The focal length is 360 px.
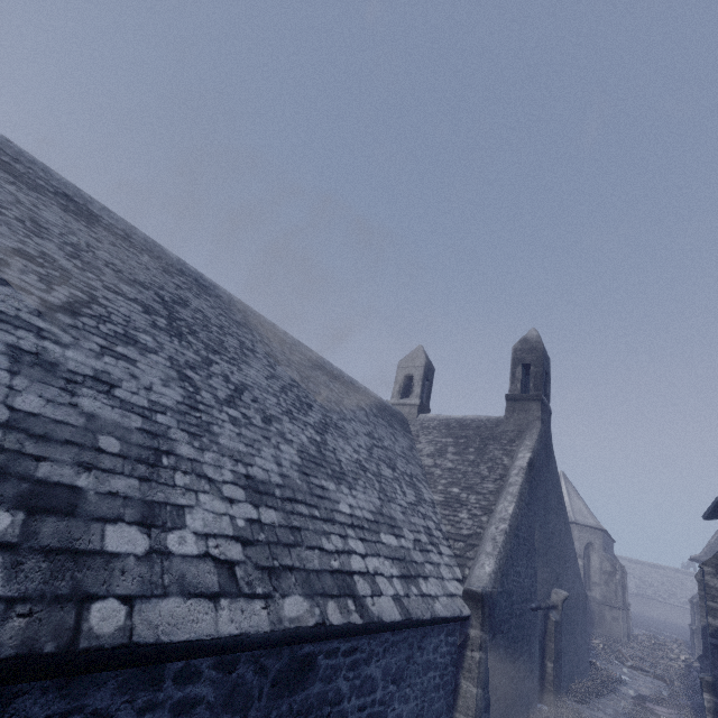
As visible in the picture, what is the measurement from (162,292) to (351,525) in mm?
5919

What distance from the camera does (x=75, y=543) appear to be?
2676 mm

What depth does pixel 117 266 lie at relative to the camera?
6.82m

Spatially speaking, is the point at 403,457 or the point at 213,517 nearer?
the point at 213,517

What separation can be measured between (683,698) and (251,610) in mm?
22463

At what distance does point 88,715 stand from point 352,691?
10.4 feet

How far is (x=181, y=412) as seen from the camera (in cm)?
475

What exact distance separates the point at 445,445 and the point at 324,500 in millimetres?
8854

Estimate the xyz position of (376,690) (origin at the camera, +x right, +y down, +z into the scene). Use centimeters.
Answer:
(23, 441, 478)

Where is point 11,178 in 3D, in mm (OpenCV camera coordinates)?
(-6256, -3244, 6469)

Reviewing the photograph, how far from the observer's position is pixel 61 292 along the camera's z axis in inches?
190

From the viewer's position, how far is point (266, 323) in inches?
456

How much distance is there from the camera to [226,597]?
10.7ft

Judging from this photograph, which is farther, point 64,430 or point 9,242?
point 9,242

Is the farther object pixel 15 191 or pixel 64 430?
pixel 15 191

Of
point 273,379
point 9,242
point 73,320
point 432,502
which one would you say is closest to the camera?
point 73,320

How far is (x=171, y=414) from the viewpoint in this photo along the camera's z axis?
4.56m

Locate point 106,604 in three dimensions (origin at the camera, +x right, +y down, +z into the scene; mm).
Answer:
(-1777, 1722, 2521)

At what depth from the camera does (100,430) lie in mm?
3582

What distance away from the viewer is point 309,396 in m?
9.11

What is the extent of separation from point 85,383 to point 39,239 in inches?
129

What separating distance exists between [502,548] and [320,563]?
5.39 meters

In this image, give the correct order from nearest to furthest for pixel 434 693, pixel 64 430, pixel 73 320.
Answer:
pixel 64 430
pixel 73 320
pixel 434 693
